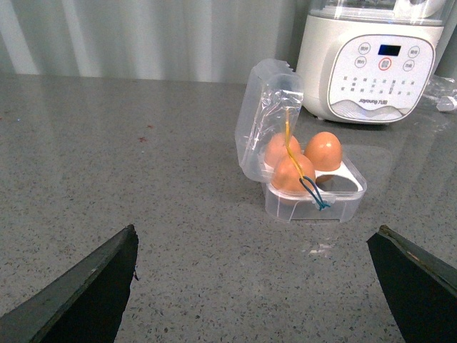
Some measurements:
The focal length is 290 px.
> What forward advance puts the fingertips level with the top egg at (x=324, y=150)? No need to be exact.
19 cm
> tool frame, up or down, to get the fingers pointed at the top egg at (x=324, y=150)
down
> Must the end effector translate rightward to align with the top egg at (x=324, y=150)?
yes
